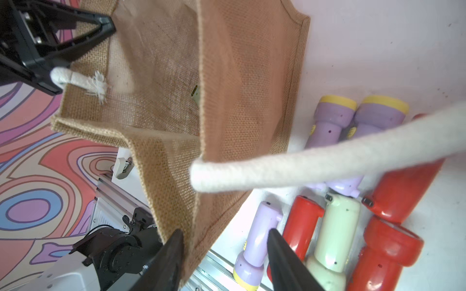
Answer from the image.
Input: Along the approach direction, how far is the red flashlight @ column 403, row 188 past the fingertips? Roughly is fine.
Output: approximately 8 cm
Input: How far forward of the tool tip is the lilac flashlight @ column 260, row 232, along the tool axis? Roughly is fine.
Output: approximately 11 cm
Input: Sideways distance, fingertips to the red flashlight @ column 403, row 188? Roughly is fine.
Output: right by 20 cm
Input: Lateral offset, tool tip to the lilac flashlight @ column 260, row 232? Roughly is fine.
Output: right by 5 cm
